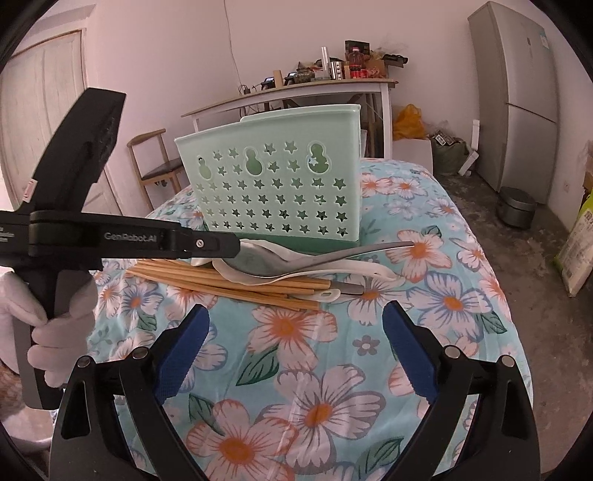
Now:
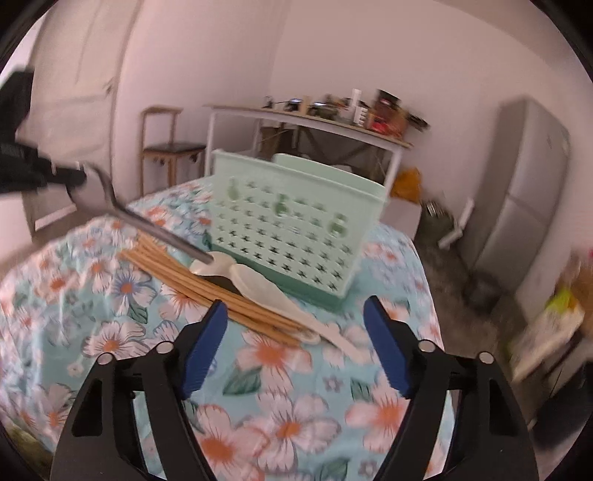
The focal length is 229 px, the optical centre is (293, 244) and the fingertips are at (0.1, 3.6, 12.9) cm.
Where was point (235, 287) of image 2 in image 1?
[236, 266]
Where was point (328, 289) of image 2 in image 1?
[339, 236]
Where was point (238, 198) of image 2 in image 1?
[211, 174]
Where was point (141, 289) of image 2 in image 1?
[148, 299]
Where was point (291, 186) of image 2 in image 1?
[254, 138]
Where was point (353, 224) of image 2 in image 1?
[332, 150]
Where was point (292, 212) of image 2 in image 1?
[267, 165]
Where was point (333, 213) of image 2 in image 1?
[307, 147]
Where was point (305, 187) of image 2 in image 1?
[269, 132]
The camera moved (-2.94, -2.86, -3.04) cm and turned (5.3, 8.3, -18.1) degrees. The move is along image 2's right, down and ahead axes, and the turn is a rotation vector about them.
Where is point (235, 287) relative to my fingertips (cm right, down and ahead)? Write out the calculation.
Same point in image 1: (236, 266)
Lens distortion: small
Without the rotation = (236, 266) rotated by (-5.3, -8.3, 18.1) degrees = (191, 263)
Disparity in x = 191 - 235 = -44 px
Pixels from centre = 191 - 293 = -102 px
Depth = (focal length × move right - pixels from centre × move ahead) / disparity = (229 × (-2.94) - (-102) × (-3.04)) / (-44) = (-673.26 - 310.08) / (-44) = -983.34 / (-44) = 22.3 cm
Right of the camera ≈ -5.9 cm
Down from the camera ≈ 4.3 cm
Offset = (right, down, depth) - fingertips = (-5.9, 4.3, 22.3) - (0.1, 3.6, 12.9) = (-6.0, 0.7, 9.4) cm
Between the fingers? no
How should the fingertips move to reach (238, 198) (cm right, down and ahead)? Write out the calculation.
Same point in image 1: (211, 174)
Lens distortion: small
Without the rotation = (211, 174) rotated by (-5.3, -8.3, 18.1) degrees = (199, 165)
Disparity in x = 199 - 238 = -39 px
Pixels from centre = 199 - 293 = -94 px
Depth = (focal length × move right - pixels from centre × move ahead) / disparity = (229 × (-2.94) - (-94) × (-3.04)) / (-39) = (-673.26 - 285.76) / (-39) = -959.02 / (-39) = 24.6 cm
Right of the camera ≈ -6.1 cm
Down from the camera ≈ -5.2 cm
Offset = (right, down, depth) - fingertips = (-6.1, -5.2, 24.6) - (0.1, 3.6, 12.9) = (-6.2, -8.8, 11.7) cm
Between the fingers? no
